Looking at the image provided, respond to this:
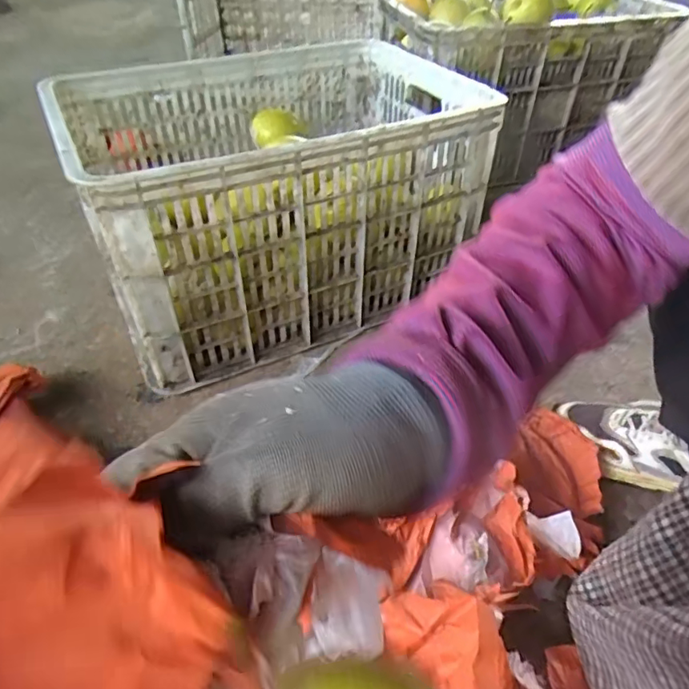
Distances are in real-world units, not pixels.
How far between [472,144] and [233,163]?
32.1cm

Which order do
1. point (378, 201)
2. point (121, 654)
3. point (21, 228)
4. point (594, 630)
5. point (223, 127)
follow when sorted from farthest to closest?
1. point (21, 228)
2. point (223, 127)
3. point (378, 201)
4. point (594, 630)
5. point (121, 654)

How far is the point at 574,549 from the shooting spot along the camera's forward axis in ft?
1.647

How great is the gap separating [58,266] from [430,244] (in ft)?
2.000

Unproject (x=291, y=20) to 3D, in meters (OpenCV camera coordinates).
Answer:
(-0.135, -0.820, 1.317)

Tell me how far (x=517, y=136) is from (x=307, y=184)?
671 millimetres

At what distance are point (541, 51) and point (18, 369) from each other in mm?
981

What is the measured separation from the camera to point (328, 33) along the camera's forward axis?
4.612 ft

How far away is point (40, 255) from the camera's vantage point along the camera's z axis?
875 mm

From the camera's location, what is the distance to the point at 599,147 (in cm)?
29.3

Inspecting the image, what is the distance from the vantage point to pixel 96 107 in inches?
26.86

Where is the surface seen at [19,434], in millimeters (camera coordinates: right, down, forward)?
(-82, 23, 132)

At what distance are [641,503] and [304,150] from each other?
1.748 feet

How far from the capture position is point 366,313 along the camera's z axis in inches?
30.99

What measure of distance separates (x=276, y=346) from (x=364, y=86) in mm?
479

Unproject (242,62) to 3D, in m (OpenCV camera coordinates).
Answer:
(-0.143, -0.396, 0.730)

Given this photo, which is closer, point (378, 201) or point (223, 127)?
point (378, 201)

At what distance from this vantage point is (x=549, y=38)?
0.911 meters

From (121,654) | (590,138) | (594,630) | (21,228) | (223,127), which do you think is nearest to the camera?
(121,654)

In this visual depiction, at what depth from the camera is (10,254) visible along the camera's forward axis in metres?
0.882

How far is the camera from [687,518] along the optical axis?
0.368 metres

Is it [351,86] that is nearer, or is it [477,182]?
[477,182]
